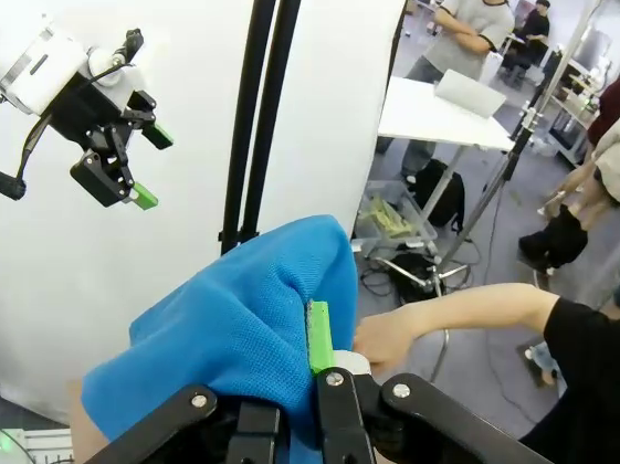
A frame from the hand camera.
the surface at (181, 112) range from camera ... 71.6 cm
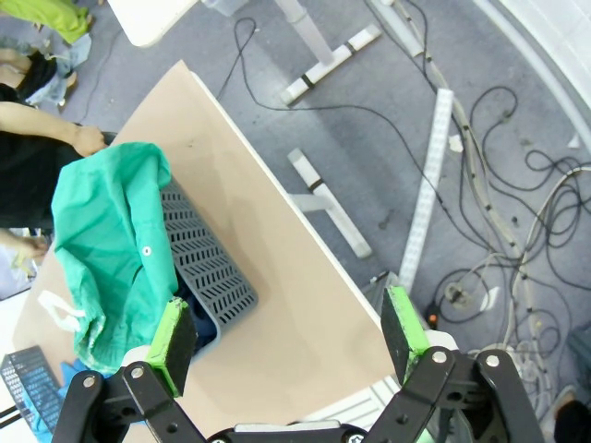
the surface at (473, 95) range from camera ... 111.3 cm
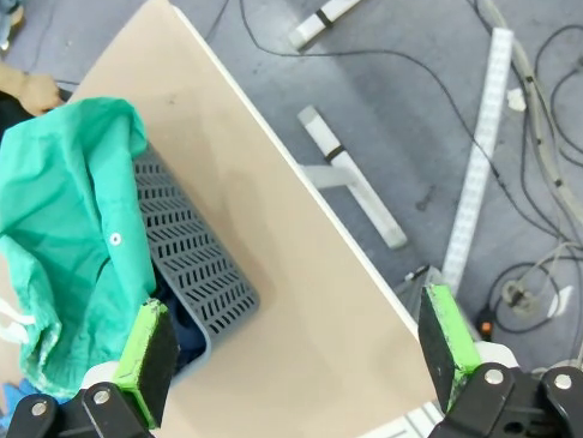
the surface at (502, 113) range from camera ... 114.7 cm
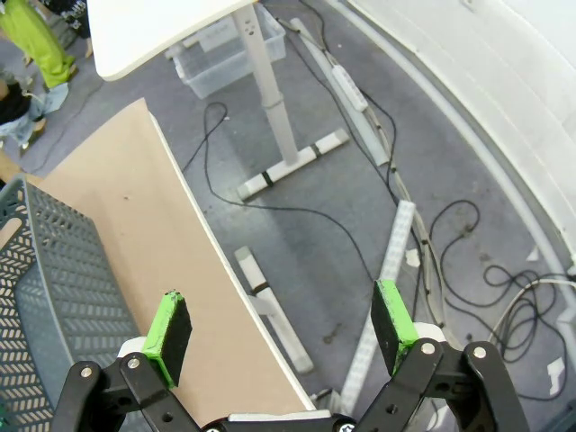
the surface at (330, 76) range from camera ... 142.1 cm
